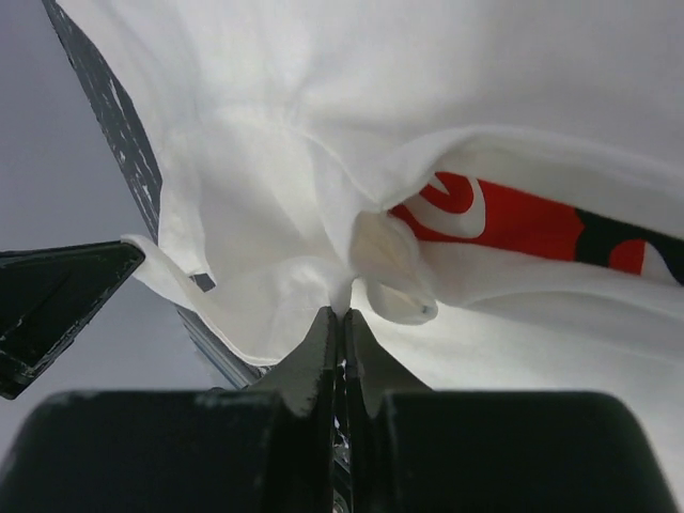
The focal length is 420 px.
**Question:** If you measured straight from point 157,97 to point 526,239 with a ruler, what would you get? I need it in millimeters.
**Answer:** 240

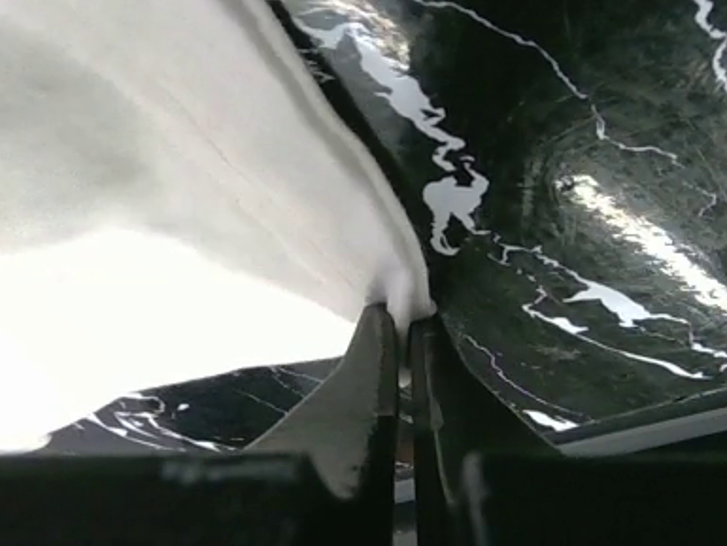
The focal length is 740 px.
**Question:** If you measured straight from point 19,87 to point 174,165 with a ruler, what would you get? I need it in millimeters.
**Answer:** 25

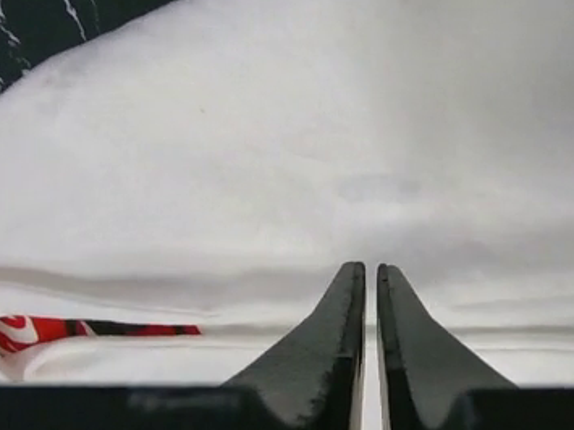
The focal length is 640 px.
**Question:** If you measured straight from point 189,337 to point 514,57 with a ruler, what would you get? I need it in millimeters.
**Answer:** 182

